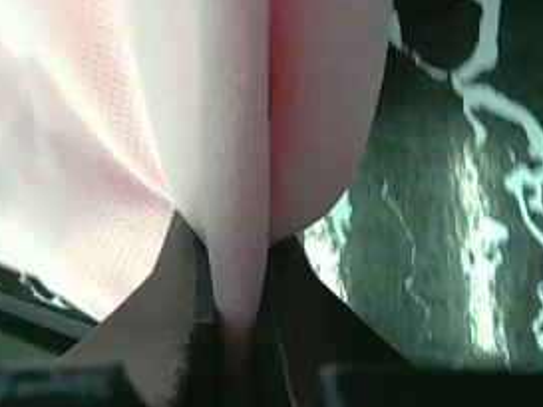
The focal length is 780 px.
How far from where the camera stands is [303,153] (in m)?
0.123

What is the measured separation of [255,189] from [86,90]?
3.03 inches

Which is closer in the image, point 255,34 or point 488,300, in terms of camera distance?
point 255,34

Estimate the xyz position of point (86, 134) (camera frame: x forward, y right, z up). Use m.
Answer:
(0.181, -0.044, 0.016)

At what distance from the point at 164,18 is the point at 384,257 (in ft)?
0.336

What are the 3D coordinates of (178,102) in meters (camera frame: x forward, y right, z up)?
(0.141, -0.017, 0.019)

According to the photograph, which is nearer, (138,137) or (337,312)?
(337,312)

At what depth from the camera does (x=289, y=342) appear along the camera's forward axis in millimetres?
88

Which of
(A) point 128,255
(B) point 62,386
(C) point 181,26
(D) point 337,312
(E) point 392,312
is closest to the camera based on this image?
(B) point 62,386

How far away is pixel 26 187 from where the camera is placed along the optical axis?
0.678 ft

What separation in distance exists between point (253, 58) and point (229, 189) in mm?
19

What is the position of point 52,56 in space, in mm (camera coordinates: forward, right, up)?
(175, -50, 34)

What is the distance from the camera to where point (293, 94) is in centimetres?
11.8

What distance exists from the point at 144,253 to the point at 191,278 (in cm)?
8.0

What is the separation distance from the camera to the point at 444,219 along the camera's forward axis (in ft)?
0.628

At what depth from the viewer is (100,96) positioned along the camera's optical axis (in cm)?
17.0

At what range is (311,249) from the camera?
22.7cm

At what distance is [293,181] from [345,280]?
11.0cm

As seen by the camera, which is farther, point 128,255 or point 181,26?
point 128,255

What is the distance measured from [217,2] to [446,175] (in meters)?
0.086

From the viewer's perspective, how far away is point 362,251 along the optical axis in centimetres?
21.6

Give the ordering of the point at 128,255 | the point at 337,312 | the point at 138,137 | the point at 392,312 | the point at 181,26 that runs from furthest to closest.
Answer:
the point at 392,312, the point at 128,255, the point at 138,137, the point at 181,26, the point at 337,312

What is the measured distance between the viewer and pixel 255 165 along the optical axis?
110 mm
